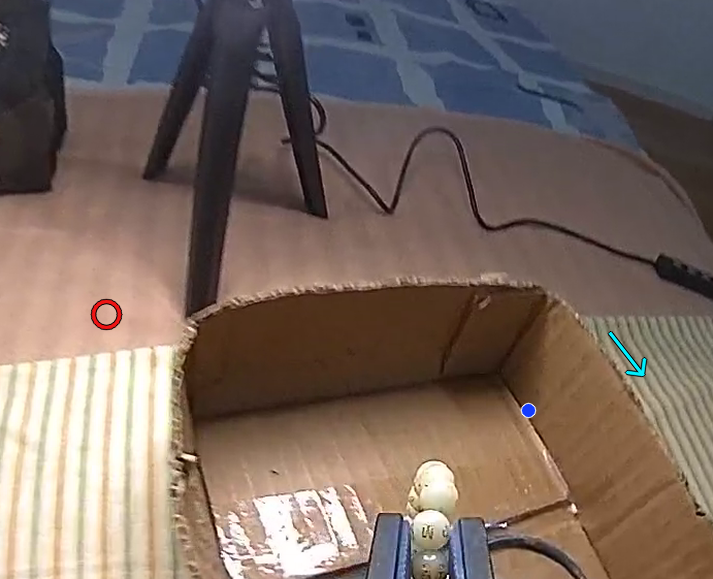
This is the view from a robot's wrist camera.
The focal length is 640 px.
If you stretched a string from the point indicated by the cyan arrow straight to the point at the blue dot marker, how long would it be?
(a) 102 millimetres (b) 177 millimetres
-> a
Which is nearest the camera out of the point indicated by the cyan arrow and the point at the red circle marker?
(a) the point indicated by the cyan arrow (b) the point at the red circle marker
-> b
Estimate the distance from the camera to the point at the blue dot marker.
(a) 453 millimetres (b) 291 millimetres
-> b
